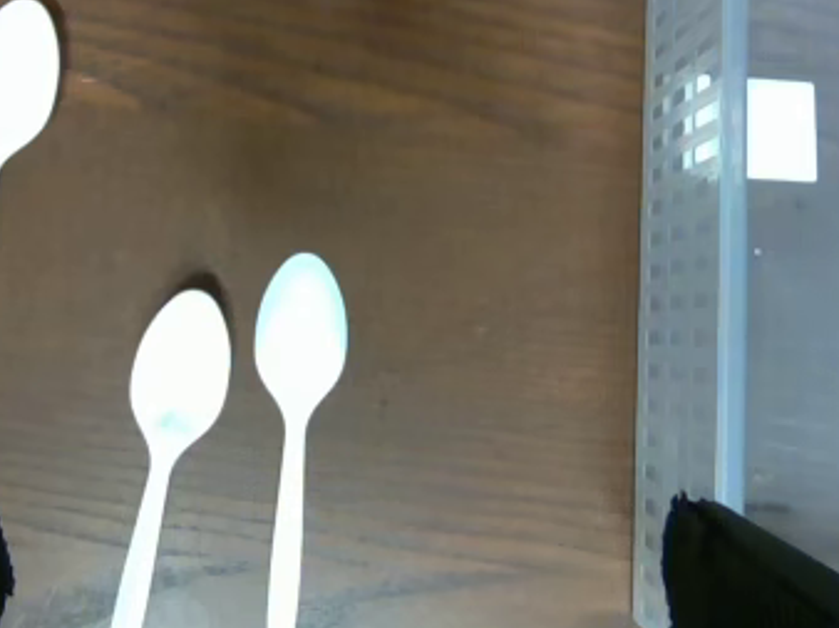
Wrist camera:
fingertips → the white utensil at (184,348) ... 230 millimetres
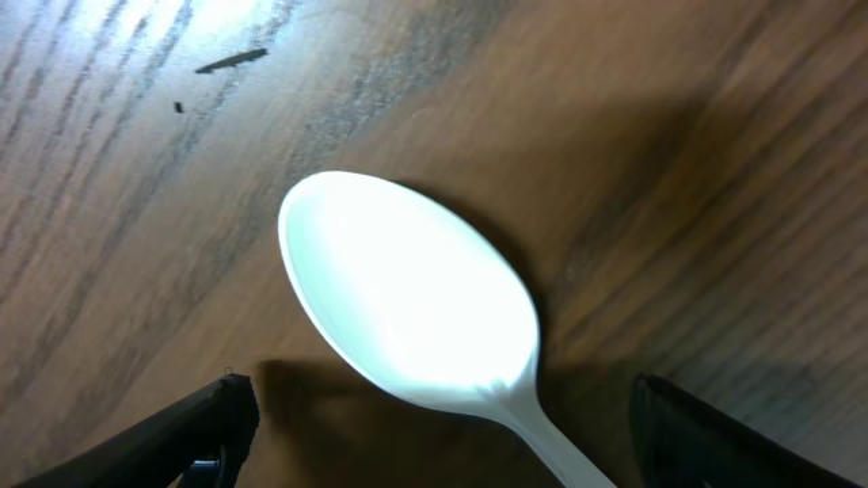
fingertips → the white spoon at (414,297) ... 23 millimetres
